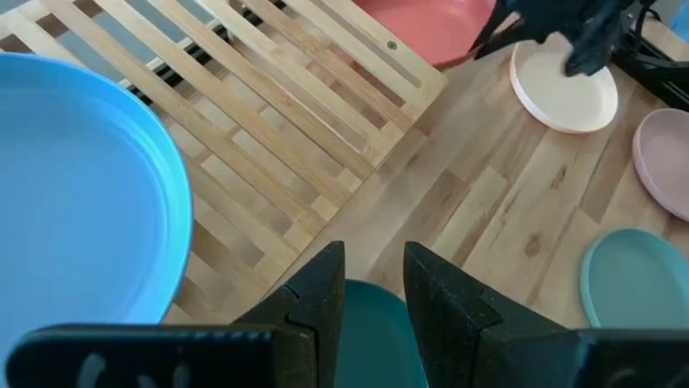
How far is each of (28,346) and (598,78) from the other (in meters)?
0.737

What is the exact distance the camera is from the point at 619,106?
58.0 cm

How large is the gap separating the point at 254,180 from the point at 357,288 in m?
0.187

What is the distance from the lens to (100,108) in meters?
0.198

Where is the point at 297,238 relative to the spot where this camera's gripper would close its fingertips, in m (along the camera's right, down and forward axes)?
(-0.041, 0.008, 0.115)

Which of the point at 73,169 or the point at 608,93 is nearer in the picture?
the point at 73,169

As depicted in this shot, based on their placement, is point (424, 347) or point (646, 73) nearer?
point (424, 347)

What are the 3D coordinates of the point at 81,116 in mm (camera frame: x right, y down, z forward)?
(-151, -46, 196)

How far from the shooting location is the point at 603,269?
0.464 metres

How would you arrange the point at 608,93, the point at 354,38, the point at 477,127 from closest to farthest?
the point at 354,38 → the point at 477,127 → the point at 608,93

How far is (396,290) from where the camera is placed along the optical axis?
40.0cm

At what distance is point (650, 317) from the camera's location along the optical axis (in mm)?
455

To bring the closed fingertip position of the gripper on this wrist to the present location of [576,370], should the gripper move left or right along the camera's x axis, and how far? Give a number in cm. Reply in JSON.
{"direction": "right", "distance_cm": 1.6}

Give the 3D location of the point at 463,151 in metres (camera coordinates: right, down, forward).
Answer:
(0.162, -0.063, 0.482)

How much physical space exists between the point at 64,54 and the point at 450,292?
28.6cm

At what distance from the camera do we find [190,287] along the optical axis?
0.202 meters

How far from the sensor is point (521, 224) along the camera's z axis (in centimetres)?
46.3

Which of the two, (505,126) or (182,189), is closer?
(182,189)

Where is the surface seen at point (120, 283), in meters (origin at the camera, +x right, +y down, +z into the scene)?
(-0.122, 0.047, 0.186)

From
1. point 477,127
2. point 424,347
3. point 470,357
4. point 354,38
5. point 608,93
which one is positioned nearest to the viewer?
point 470,357

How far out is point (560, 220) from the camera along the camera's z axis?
18.87 inches

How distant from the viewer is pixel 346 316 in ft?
1.209

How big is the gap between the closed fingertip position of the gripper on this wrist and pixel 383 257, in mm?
306

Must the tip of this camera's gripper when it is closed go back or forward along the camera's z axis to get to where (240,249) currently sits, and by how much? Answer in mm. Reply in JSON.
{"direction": "forward", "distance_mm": 108}

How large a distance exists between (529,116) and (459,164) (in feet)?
0.516

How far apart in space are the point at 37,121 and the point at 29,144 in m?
0.014

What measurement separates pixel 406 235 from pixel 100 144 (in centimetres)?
32.0
